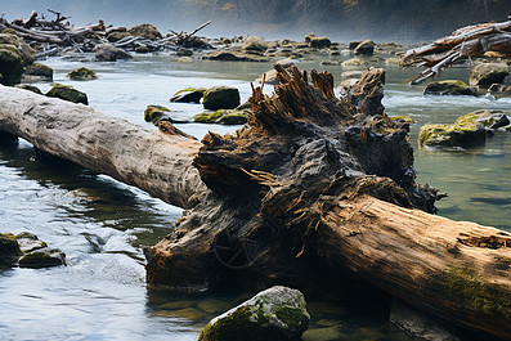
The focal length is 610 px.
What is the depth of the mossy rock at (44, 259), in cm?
426.6
